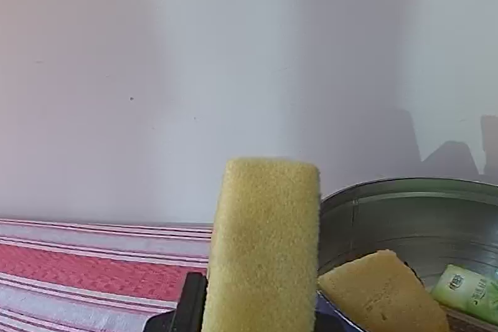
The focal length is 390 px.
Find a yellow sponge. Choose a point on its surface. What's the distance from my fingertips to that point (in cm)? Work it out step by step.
Where the fingertips would meet: pixel (243, 297), depth: about 12.9 cm
Yellow sponge: pixel (261, 292), depth: about 8.3 cm
Forward = object depth - fingertip depth = 8.3 - 12.9 = -4.6 cm
Right of the fingertips: about 0.4 cm
Down from the fingertips: about -1.4 cm
Total distance = sqrt(forward^2 + right^2 + down^2) = sqrt((-4.6)^2 + 0.4^2 + (-1.4)^2) = 4.8 cm
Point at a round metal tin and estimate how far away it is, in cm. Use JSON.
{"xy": [454, 205], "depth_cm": 27.9}
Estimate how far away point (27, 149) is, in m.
0.370
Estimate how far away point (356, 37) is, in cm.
29.8
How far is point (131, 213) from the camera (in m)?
0.379
